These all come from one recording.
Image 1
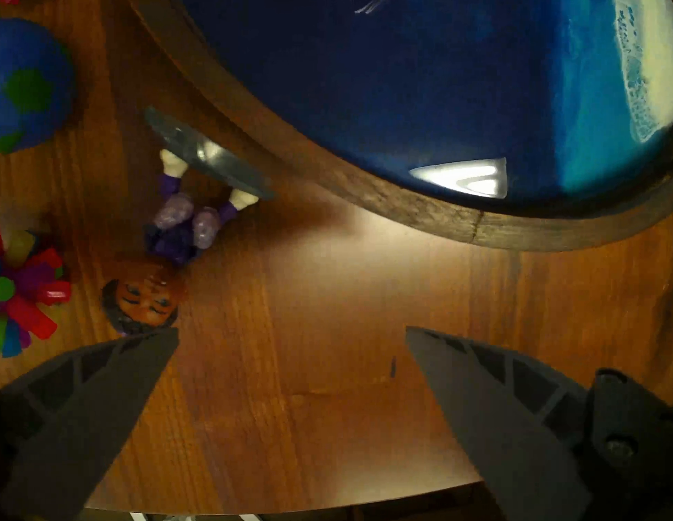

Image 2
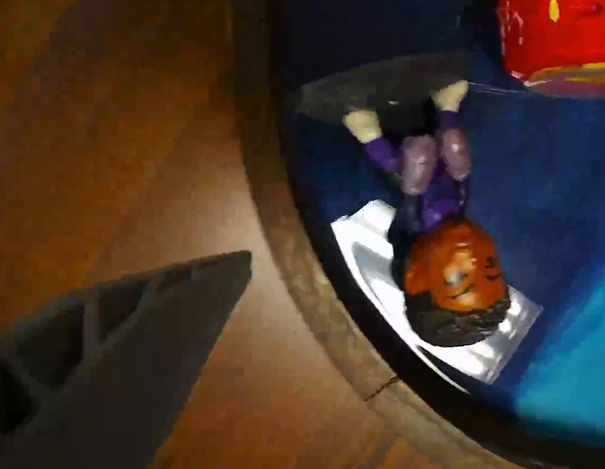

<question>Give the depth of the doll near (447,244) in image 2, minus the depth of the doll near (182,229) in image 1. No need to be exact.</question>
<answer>3 cm</answer>
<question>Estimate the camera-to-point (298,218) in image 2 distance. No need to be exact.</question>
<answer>19 cm</answer>
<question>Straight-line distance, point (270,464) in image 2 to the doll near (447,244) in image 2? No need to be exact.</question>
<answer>15 cm</answer>
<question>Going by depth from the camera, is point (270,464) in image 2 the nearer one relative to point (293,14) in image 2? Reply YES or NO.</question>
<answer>NO</answer>
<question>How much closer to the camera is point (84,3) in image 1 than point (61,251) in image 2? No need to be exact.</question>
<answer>11 cm</answer>
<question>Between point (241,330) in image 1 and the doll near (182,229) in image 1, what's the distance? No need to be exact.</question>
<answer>8 cm</answer>
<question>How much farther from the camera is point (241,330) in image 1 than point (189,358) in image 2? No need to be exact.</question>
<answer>10 cm</answer>
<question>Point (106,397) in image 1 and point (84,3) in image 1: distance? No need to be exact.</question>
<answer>20 cm</answer>
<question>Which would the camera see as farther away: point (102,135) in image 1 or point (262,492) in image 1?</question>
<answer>point (262,492) in image 1</answer>
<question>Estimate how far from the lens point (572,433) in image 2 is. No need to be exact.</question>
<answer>25 cm</answer>
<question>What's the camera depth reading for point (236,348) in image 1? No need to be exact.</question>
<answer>21 cm</answer>
